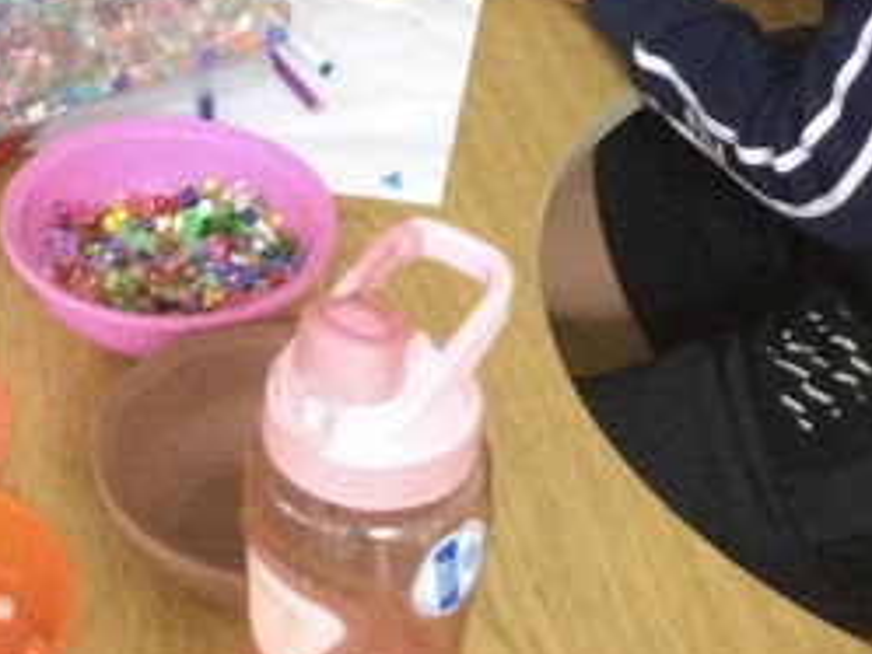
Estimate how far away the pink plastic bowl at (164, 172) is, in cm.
114.6
